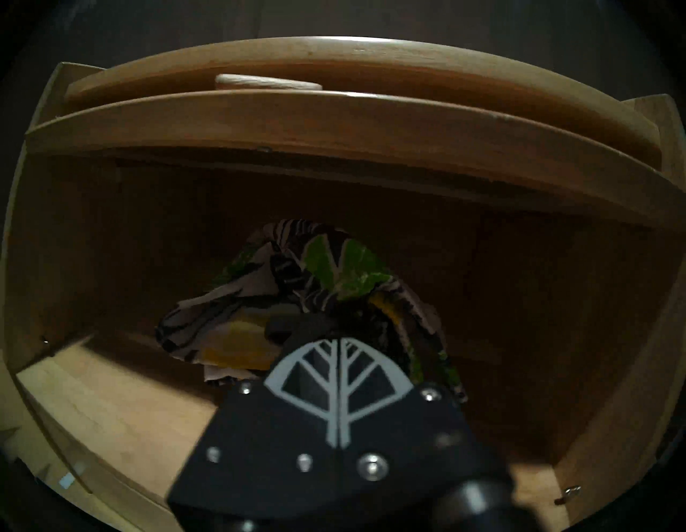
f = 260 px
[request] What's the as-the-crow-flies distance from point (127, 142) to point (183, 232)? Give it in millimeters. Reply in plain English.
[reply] The 3D distance between point (127, 142) and point (183, 232) comes to 238 mm.
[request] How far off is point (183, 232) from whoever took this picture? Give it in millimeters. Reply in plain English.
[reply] The distance from the camera to point (183, 232) is 313 mm.
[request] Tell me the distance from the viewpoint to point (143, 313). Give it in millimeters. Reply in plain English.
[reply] Relative to the camera, point (143, 313) sits at a depth of 229 mm.
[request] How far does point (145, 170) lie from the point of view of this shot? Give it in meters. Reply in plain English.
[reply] Point (145, 170) lies at roughly 0.236 m from the camera.
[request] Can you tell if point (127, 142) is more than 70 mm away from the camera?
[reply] Yes.
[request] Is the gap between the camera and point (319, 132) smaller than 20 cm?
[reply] Yes.
